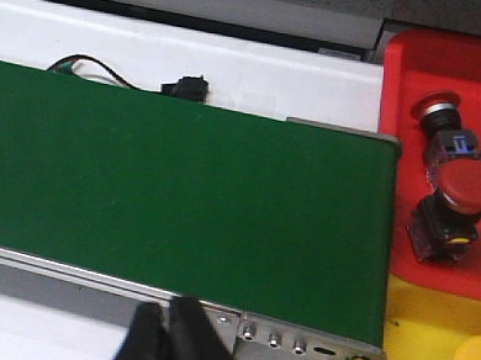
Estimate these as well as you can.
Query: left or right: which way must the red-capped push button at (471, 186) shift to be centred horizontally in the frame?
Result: left
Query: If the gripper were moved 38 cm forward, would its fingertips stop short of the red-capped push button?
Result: no
